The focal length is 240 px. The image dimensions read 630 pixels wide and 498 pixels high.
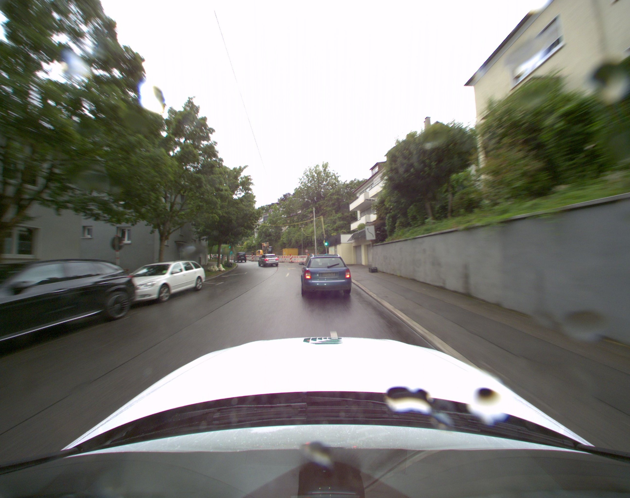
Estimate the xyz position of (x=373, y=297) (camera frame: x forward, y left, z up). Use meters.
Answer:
(7.43, -1.70, -1.55)

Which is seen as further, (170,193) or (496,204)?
(170,193)

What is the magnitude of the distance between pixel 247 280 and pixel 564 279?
12651mm

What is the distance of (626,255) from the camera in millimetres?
3240

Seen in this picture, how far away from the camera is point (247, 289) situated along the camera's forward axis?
9.87 meters

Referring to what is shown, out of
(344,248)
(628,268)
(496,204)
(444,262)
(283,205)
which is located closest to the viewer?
(628,268)

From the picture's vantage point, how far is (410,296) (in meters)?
7.06

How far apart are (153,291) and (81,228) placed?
7905mm

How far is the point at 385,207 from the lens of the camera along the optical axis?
16118 mm

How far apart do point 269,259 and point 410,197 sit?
17.9m

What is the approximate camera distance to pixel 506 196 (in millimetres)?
6262

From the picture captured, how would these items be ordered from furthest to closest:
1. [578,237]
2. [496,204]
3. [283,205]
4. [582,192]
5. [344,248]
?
[283,205]
[344,248]
[496,204]
[582,192]
[578,237]

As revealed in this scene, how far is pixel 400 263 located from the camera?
1169 centimetres

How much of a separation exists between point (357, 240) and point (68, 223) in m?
21.0

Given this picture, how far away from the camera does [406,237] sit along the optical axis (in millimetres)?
10901

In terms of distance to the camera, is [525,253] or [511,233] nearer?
[525,253]

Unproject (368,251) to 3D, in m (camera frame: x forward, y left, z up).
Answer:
(23.29, -4.86, -0.38)

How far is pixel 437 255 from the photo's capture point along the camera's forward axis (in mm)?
8269

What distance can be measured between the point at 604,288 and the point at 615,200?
49.9 inches

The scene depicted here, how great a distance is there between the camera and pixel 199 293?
384 inches

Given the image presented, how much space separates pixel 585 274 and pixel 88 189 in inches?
523

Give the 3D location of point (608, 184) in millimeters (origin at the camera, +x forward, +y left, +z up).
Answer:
(4005, -4917, 1053)

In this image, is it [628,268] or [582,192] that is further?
[582,192]
